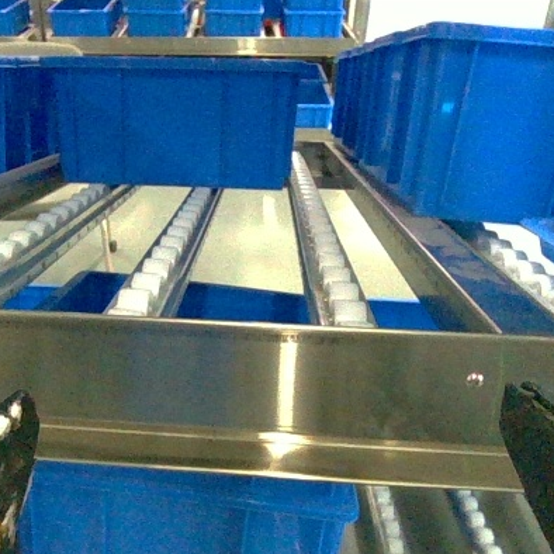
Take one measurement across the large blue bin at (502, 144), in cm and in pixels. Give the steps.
True size ≈ 17.2 cm
Opposite edges: (498, 221), (510, 28)
Size in the image = √((510 - 498)² + (221 - 28)²) = 193 px
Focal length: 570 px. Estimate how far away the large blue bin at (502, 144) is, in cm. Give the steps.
Depth = focal length × true size / size in the image = 570 × 17.2 / 193 = 50.8 cm
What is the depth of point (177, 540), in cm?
71.4
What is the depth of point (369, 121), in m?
0.727
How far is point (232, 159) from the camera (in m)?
0.786
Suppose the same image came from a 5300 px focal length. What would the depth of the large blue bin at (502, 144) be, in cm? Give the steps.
Depth = focal length × true size / size in the image = 5300 × 17.2 / 193 = 472.3 cm
